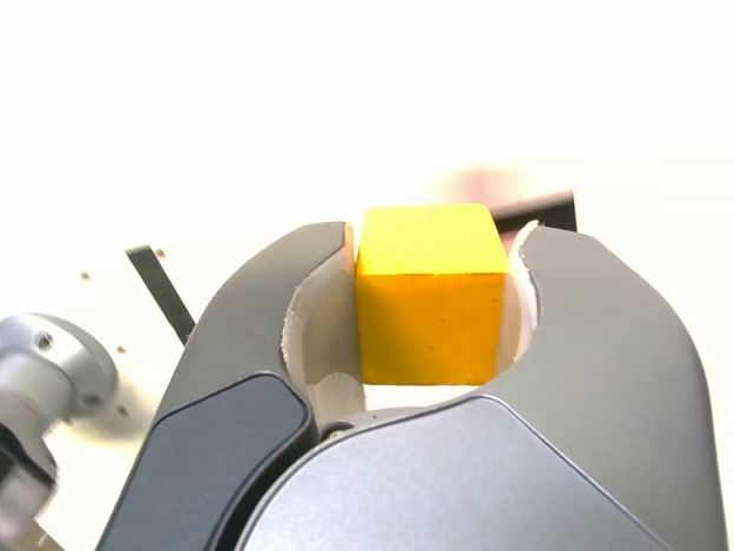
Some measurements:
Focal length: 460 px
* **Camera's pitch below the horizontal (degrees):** 60
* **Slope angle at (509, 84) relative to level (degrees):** 0
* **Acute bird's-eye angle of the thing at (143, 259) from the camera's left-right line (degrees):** 71
